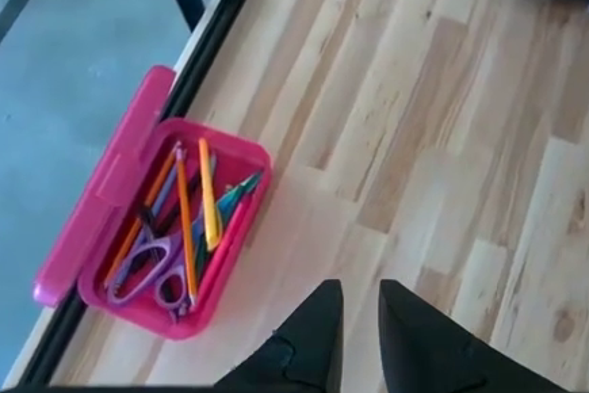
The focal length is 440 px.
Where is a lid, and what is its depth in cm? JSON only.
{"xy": [107, 195], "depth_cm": 33.4}
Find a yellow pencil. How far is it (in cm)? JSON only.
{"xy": [182, 155], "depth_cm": 50.4}
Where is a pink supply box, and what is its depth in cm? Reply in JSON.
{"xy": [80, 259], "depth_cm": 33.4}
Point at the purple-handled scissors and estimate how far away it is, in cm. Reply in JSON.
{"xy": [167, 271], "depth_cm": 46.0}
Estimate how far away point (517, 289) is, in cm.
45.4
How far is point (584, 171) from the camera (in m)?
0.484
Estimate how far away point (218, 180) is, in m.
0.499
